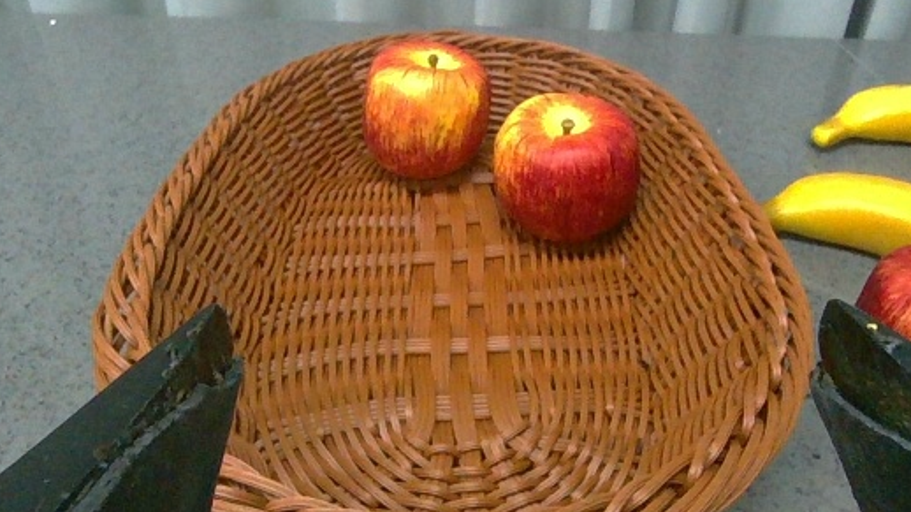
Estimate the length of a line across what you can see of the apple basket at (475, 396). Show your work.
Actual span ≈ 23.0 cm
Edges: (101, 303), (806, 303)
Apparent span = 806 - 101 = 705 px
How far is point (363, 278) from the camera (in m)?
0.320
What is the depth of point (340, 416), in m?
0.252
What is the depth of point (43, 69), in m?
0.560
